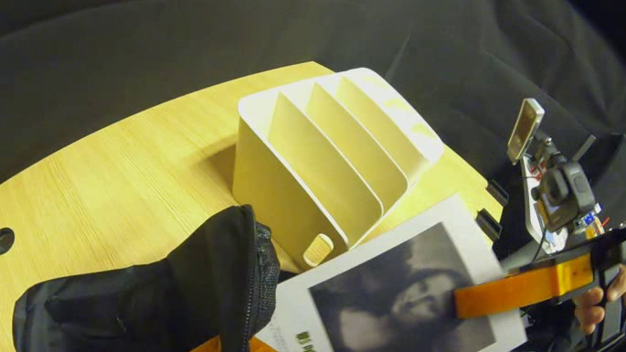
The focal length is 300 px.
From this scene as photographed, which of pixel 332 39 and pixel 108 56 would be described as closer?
pixel 108 56

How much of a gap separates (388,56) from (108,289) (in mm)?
924

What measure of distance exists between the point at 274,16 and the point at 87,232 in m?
0.66

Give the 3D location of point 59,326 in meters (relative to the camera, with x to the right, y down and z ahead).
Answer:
(-0.287, 0.192, 0.198)

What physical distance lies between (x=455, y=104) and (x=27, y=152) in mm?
1342

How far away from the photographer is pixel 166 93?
22.54 inches

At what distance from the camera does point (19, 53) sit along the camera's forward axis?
0.23 m

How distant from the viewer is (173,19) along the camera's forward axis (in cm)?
41.6

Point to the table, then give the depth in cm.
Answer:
(89, 196), 39.2 cm

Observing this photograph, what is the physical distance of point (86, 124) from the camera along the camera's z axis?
1.473 ft

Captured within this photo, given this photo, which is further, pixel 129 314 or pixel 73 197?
pixel 73 197

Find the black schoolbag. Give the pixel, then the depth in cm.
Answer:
(105, 325), 21.9 cm

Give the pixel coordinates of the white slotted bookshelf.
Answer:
(324, 158)

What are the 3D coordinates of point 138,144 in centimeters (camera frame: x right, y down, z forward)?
(-33.2, -8.3, 49.6)

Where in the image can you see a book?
[408,305]

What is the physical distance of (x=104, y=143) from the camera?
0.47 m

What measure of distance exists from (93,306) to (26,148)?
397mm

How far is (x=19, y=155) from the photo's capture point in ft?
1.13

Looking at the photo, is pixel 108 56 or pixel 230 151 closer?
pixel 108 56

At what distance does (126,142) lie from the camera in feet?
1.62

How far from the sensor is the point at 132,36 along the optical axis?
0.38m
